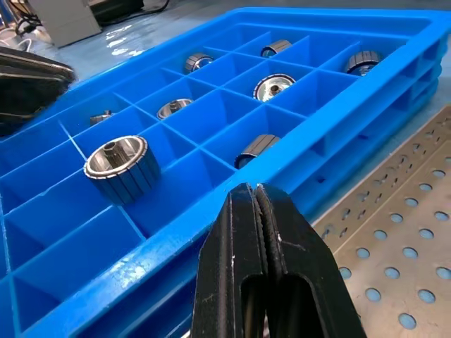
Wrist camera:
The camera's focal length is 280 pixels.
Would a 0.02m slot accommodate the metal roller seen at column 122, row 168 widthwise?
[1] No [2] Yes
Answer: 1
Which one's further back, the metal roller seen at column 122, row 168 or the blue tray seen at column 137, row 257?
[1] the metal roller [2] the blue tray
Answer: 1
